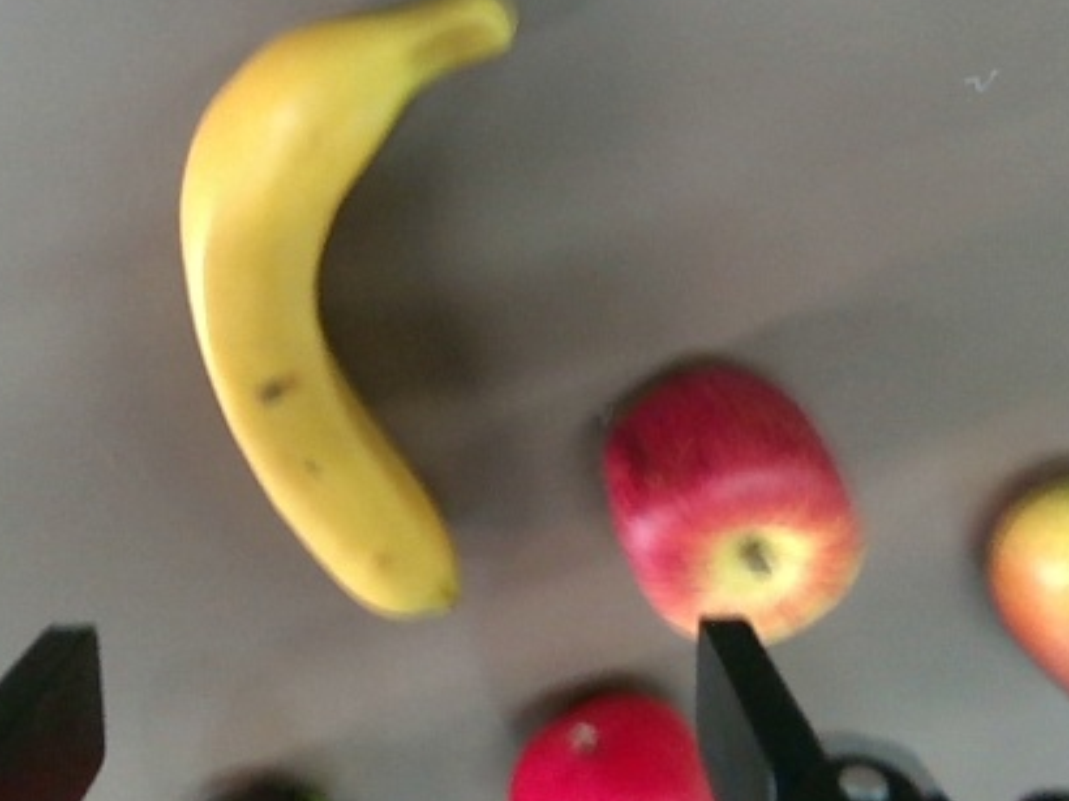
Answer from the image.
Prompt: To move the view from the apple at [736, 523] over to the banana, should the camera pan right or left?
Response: left

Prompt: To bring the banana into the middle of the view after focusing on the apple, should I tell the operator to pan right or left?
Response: left

